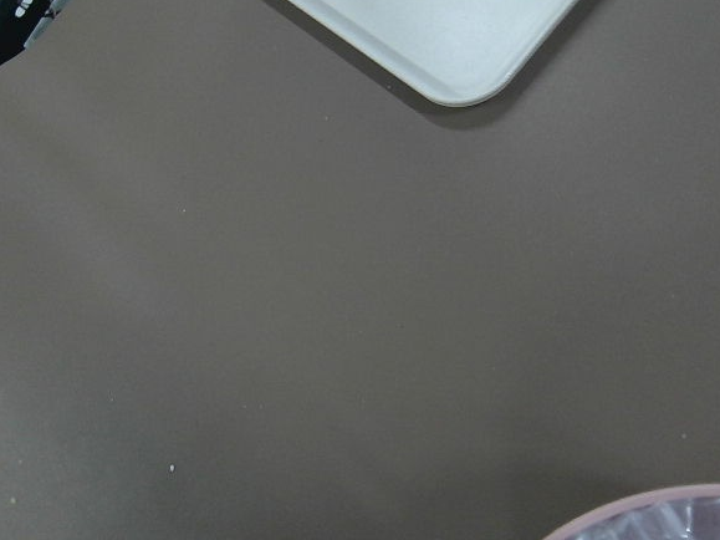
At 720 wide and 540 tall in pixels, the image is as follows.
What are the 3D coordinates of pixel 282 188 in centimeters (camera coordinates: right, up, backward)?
(-4.7, 5.0, -35.7)

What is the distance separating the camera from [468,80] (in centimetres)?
33.0

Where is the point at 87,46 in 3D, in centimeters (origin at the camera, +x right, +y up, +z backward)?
(-20.2, 16.5, -43.2)

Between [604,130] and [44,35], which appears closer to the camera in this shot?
[604,130]

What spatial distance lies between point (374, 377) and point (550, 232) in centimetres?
12.2

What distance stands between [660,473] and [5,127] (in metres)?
0.487

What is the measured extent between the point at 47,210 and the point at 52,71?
111 mm

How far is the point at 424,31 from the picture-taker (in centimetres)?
34.6

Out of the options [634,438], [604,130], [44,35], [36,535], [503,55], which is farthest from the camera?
[44,35]

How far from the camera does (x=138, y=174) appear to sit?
1.290 feet

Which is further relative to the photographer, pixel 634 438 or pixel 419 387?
pixel 419 387

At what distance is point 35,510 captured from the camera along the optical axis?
0.367m

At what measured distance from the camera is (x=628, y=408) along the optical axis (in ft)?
0.903

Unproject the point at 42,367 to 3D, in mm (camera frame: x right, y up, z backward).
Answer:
(-208, -64, -387)

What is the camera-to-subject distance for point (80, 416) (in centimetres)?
37.0

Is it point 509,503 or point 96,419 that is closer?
point 509,503

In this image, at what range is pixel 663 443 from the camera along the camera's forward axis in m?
0.268

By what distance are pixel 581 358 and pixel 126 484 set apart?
272 millimetres

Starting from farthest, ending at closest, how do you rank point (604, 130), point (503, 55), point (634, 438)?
point (503, 55), point (604, 130), point (634, 438)

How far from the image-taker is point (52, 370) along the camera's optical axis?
15.09 inches

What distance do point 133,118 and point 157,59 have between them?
0.150ft

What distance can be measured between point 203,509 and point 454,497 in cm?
14.4

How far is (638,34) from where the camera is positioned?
1.010ft
